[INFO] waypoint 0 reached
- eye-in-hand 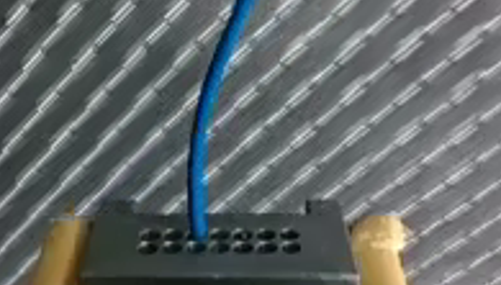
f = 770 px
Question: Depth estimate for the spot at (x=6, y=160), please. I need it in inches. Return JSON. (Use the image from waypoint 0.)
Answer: {"value_in": 12.9}

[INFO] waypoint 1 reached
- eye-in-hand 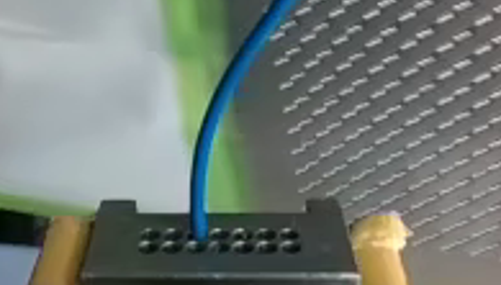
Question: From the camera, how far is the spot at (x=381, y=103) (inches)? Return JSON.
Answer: {"value_in": 19.2}

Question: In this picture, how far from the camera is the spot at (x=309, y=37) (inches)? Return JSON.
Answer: {"value_in": 18.5}

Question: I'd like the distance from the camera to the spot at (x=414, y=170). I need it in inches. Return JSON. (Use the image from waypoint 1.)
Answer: {"value_in": 20.5}

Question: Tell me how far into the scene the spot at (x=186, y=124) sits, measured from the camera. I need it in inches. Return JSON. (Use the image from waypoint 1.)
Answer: {"value_in": 22.1}

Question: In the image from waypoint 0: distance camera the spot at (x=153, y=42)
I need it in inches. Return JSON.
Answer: {"value_in": 11.3}

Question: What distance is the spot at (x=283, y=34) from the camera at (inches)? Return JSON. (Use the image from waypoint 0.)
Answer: {"value_in": 11.1}

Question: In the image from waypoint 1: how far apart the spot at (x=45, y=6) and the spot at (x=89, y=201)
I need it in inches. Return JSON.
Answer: {"value_in": 8.3}

